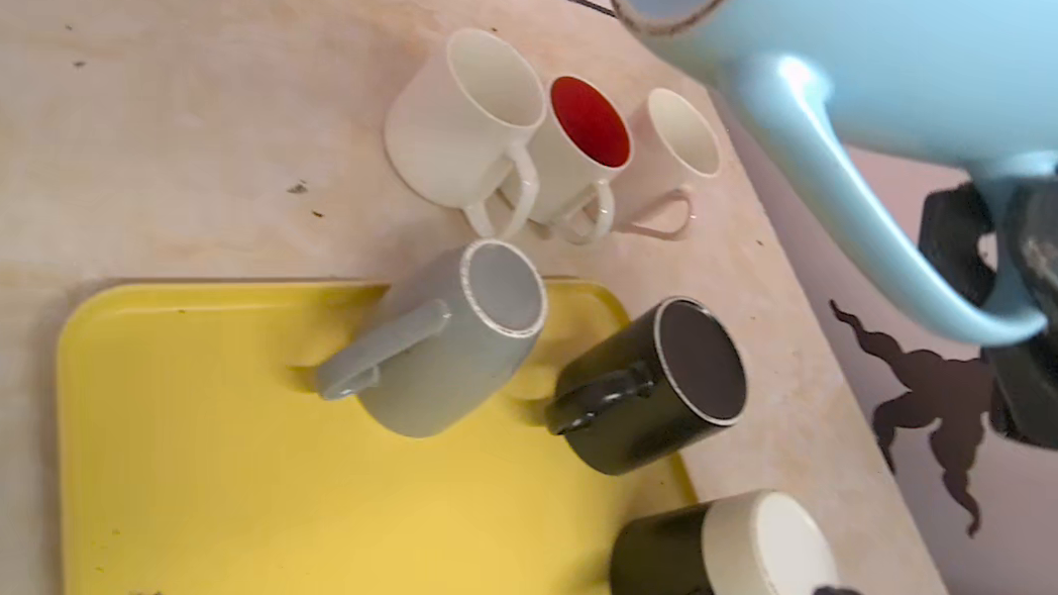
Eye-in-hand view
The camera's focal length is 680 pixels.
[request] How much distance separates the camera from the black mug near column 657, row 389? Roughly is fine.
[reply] ~39 cm
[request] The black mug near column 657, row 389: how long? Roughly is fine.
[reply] ~12 cm
